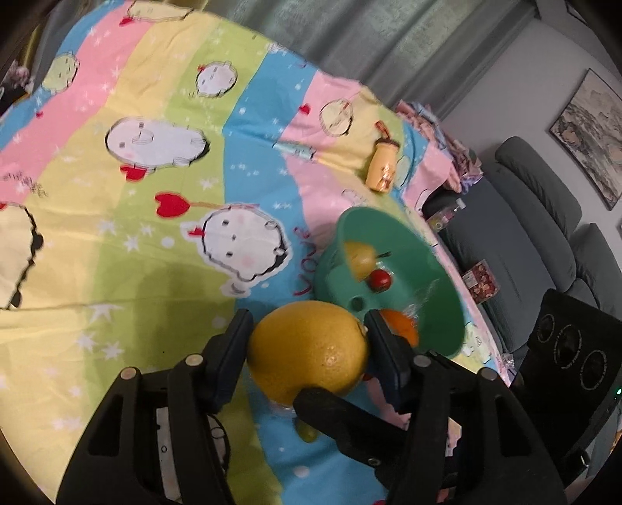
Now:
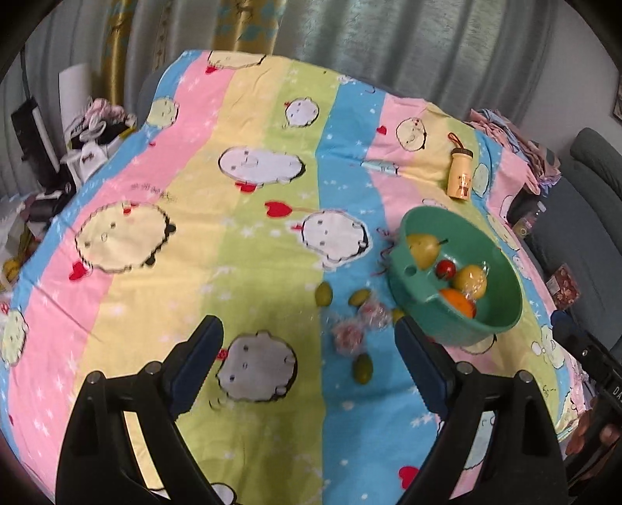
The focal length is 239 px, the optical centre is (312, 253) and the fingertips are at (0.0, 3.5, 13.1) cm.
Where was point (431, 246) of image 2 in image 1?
[368, 259]
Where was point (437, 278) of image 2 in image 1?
[371, 291]
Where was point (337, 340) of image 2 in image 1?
[268, 395]
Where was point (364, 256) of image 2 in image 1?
[282, 270]
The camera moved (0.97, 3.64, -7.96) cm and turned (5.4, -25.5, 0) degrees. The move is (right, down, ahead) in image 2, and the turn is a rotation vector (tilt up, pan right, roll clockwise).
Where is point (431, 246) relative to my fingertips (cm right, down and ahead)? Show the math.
In image 1: (368, 259)
Lens distortion: too large to triangulate
Depth by eye ≈ 27.7 cm
Right of the camera ≈ 15.2 cm
Down from the camera ≈ -0.9 cm
From the fingertips = (right, down, depth) − fingertips = (15.2, -0.9, 27.7) − (0.0, 3.5, 13.1) = (15.2, -4.4, 14.6) cm
If I closed now, would that point be between the fingertips? no
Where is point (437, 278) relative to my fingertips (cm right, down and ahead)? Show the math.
In image 1: (371, 291)
Lens distortion: too large to triangulate
Depth by eye ≈ 32.3 cm
Right of the camera ≈ 18.8 cm
Down from the camera ≈ 3.7 cm
From the fingertips = (right, down, depth) − fingertips = (18.8, 3.7, 32.3) − (0.0, 3.5, 13.1) = (18.8, 0.2, 19.2) cm
If I closed now, would that point be between the fingertips? no
